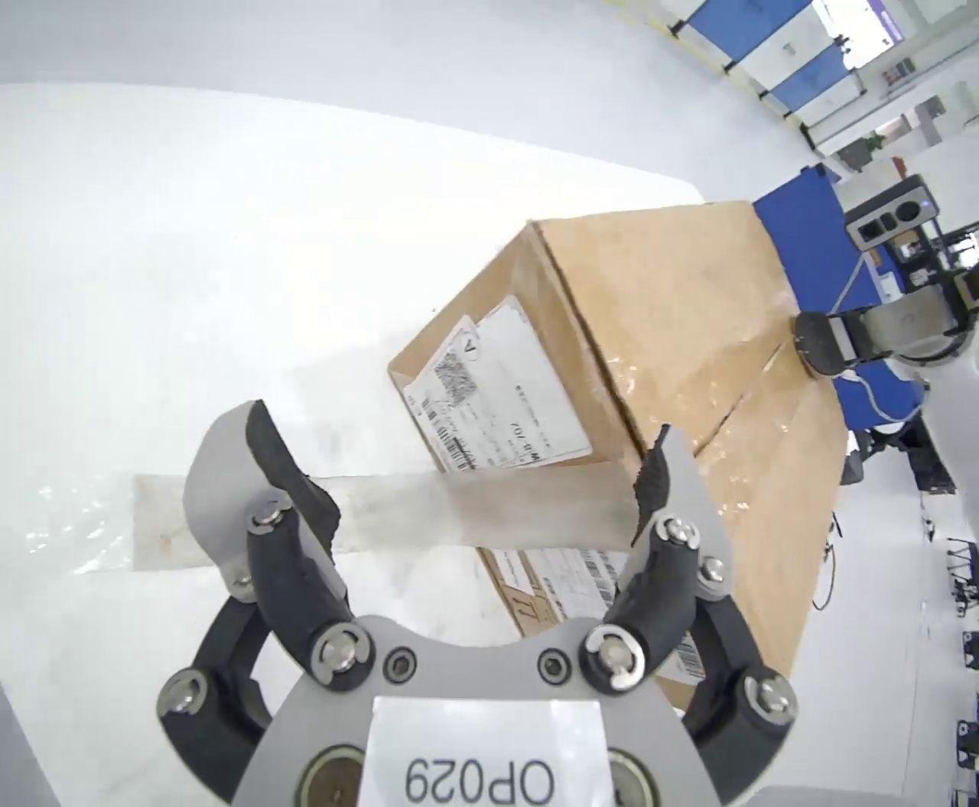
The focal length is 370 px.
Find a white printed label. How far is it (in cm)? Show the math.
Location: (499, 404)
Edge pixels: (452, 330), (520, 468)
Size in the image = √((520 - 452)² + (468 - 330)²) = 154 px
Real size ≈ 8.2 cm
Depth = focal length × real size / size in the image = 370 × 8.2 / 154 = 19.7 cm
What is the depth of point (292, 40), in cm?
103.6
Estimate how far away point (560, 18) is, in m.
2.043
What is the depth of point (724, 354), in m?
0.206
